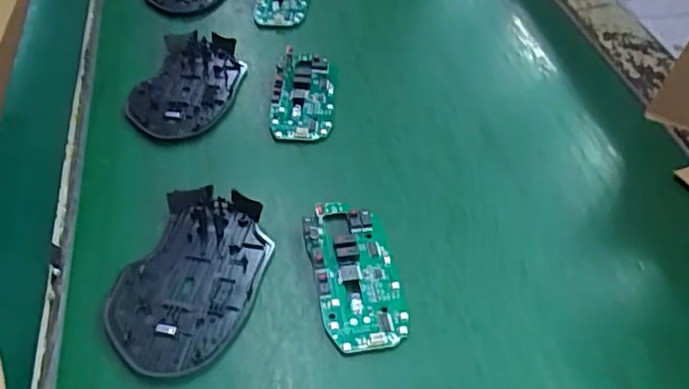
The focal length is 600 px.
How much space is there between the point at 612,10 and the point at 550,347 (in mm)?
310

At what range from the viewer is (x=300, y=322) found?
0.314 m

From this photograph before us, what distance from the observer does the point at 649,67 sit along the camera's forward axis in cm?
45.8

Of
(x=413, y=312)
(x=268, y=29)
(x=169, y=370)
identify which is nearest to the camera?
(x=169, y=370)

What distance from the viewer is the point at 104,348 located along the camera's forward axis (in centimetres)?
29.1

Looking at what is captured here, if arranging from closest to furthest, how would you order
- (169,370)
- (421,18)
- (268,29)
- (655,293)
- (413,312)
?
1. (169,370)
2. (413,312)
3. (655,293)
4. (268,29)
5. (421,18)

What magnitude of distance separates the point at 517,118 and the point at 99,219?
0.338m

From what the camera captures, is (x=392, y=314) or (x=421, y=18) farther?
(x=421, y=18)

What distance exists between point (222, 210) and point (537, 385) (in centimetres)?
19.6

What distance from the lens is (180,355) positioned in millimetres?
291

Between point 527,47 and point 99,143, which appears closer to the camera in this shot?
point 99,143

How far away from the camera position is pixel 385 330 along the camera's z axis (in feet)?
1.014

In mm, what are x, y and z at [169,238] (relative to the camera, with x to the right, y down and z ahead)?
(-101, 25, 337)

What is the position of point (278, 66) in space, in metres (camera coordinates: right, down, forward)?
(-0.048, -0.092, 0.426)

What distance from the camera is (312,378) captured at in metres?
0.296

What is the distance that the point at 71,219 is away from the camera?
34.6 cm

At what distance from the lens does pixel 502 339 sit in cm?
32.7

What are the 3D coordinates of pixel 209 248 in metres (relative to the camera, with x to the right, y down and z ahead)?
(-0.078, 0.031, 0.336)

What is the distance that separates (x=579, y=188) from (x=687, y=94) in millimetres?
89

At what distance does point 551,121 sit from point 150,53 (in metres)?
0.312

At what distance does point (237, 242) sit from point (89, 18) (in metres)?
0.260

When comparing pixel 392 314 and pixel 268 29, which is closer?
pixel 392 314

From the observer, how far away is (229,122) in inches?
15.88
